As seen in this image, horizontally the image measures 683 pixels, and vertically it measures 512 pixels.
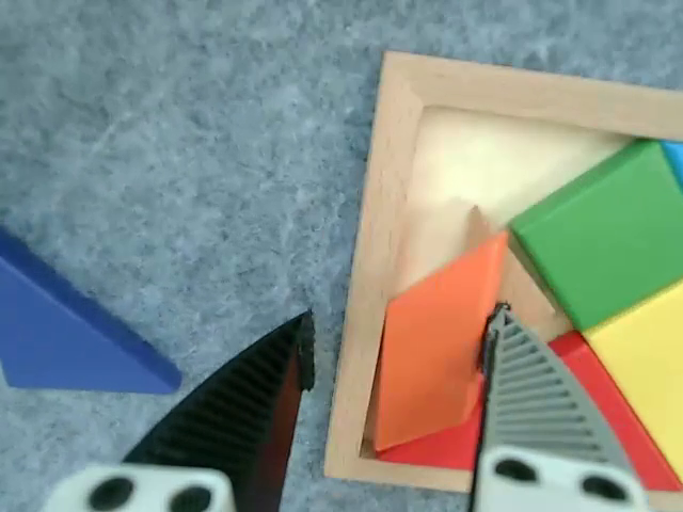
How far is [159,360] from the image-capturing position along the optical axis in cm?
13.8

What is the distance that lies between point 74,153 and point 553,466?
0.396 ft

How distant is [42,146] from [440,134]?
95 mm

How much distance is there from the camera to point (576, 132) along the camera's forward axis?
111 millimetres

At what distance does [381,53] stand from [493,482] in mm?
87

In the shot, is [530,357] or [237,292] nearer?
[530,357]

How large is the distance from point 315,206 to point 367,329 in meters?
0.035

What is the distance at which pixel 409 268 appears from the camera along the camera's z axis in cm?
12.6

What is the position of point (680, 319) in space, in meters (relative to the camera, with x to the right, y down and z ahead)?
(0.086, 0.016, 0.122)

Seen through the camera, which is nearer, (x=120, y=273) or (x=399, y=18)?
(x=399, y=18)

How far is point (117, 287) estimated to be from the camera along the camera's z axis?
13.2 centimetres

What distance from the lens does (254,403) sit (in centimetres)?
9.6

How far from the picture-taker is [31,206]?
0.123m

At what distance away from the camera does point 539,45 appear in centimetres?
10.6

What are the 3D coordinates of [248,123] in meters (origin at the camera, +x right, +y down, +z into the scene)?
(-0.022, -0.031, 0.114)

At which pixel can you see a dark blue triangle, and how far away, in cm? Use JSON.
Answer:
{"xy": [64, 336], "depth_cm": 12.4}

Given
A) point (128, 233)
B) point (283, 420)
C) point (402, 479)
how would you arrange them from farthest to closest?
point (402, 479) → point (128, 233) → point (283, 420)

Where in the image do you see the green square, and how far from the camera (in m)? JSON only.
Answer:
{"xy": [608, 240], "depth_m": 0.114}

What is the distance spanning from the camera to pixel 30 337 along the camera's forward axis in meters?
0.124
